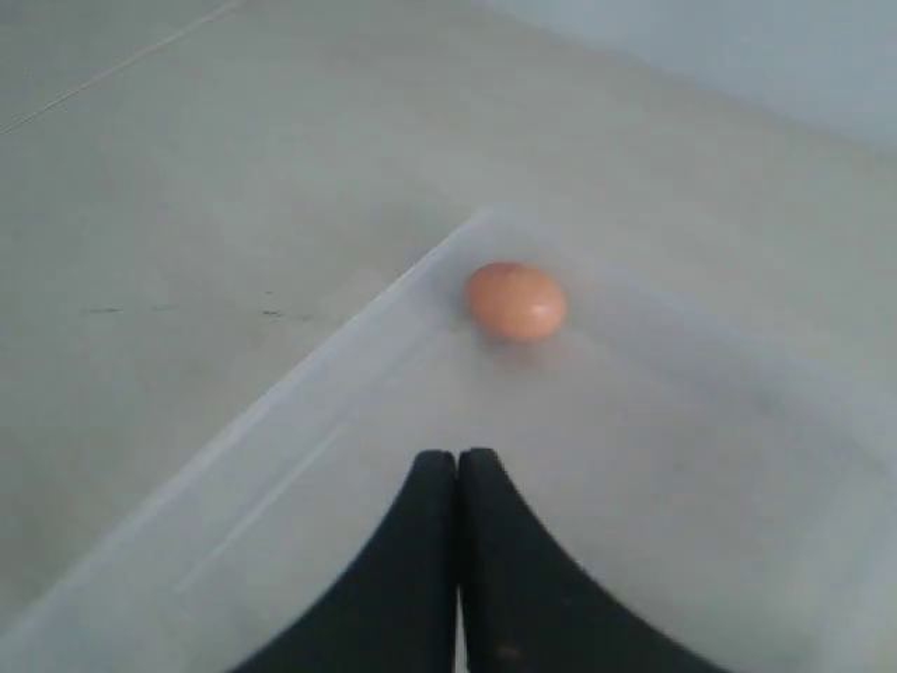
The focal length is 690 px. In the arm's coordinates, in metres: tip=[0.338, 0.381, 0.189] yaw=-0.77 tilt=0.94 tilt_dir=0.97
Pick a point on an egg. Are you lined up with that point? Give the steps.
Egg: pixel (516, 300)
Spot straight below the gripper: (546, 650)
Gap right in the image ≈ -0.002 m
Gap up in the image ≈ 0.161 m
Image right, in the arm's axes = (cos(yaw), sin(yaw)) = (cos(-0.77), sin(-0.77)) = (0.718, -0.696)
Image up, in the arm's axes = (-sin(yaw), cos(yaw)) = (0.696, 0.718)
Move = gap right * image right + gap up * image up = -0.002 * (0.718, -0.696) + 0.161 * (0.696, 0.718) = (0.111, 0.117) m
Goal = tip + move = (0.338, 0.381) + (0.111, 0.117) = (0.449, 0.498) m
Distance to move = sqrt(0.111^2 + 0.117^2) = 0.161 m
Lined up (within 0.02 m)? 0.161 >= 0.02, so no
